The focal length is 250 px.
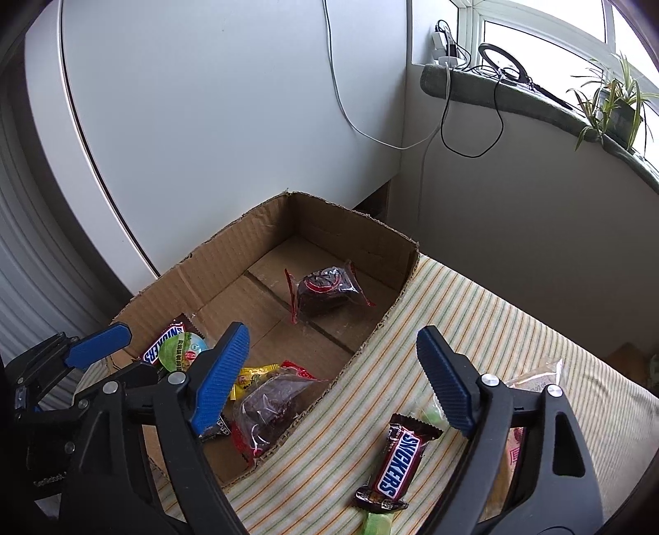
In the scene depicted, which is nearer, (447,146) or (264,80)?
(264,80)

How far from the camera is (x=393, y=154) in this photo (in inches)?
22.92

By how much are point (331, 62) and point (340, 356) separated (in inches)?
15.40

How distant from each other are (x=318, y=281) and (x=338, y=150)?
0.299m

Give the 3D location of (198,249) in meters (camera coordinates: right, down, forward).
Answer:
(-0.125, -0.010, 0.216)

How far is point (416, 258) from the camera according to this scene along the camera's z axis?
0.633ft

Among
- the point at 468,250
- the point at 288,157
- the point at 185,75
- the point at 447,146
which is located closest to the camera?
the point at 185,75

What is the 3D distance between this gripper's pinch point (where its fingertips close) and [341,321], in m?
0.096

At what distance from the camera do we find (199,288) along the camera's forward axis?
9.01 inches

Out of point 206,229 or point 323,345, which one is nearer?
point 323,345

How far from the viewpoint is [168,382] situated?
0.213 ft

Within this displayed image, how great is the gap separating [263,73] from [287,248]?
8.67 inches

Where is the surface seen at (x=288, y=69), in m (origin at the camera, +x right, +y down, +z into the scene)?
(-0.055, -0.248, 0.259)

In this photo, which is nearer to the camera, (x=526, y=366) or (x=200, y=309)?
(x=526, y=366)

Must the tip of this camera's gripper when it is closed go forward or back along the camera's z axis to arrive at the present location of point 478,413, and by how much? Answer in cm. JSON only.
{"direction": "back", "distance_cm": 7.3}

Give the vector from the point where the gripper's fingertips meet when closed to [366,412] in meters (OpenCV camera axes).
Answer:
(0.026, 0.082, 0.041)

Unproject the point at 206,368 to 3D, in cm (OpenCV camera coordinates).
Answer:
(-4.4, 3.8, 7.6)

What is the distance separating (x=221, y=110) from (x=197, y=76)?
0.169 feet

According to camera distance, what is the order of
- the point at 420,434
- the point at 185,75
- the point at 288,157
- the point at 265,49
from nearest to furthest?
the point at 420,434 → the point at 185,75 → the point at 265,49 → the point at 288,157

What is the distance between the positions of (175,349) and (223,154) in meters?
0.216

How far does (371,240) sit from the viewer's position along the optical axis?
23.7cm

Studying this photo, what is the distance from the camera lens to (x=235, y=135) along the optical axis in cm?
25.9

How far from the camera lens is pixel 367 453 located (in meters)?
0.147

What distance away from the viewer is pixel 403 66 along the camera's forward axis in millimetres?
435

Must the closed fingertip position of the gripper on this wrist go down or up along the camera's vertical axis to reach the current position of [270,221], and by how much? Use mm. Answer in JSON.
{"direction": "up", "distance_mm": 79}

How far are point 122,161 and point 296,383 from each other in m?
0.247

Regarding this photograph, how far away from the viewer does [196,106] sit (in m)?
0.201
